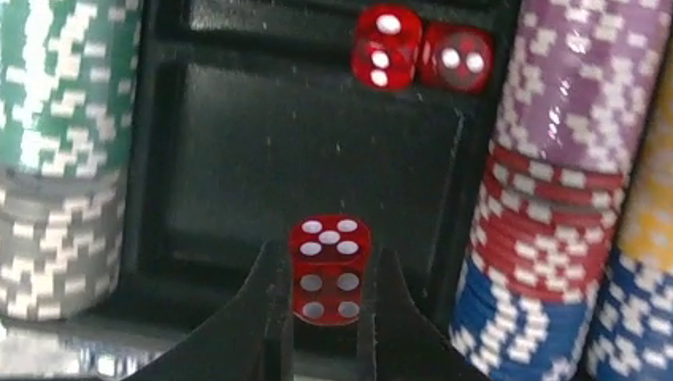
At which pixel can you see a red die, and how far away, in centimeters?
(329, 267), 12.8 centimeters

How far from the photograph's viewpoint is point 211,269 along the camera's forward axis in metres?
0.230

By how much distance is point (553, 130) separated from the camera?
0.590 ft

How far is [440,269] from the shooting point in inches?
8.66

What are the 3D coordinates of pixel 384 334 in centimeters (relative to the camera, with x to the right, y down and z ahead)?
(0.7, 1.9, 9.2)

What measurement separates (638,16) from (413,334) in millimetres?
120

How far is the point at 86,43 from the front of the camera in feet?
0.601

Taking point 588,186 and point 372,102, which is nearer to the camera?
point 588,186

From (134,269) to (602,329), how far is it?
0.144 meters

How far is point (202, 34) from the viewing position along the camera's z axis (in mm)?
207

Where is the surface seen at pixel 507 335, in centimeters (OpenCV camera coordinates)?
(4.9, 4.2, 19.7)

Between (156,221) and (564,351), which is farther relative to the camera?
(156,221)

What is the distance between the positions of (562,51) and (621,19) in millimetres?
16

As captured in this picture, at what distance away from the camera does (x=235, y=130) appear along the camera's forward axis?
0.731 feet

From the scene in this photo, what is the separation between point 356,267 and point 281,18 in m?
0.111

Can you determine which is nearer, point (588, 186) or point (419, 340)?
point (419, 340)

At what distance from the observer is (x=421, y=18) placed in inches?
7.81

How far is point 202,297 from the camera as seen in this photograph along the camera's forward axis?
217 mm
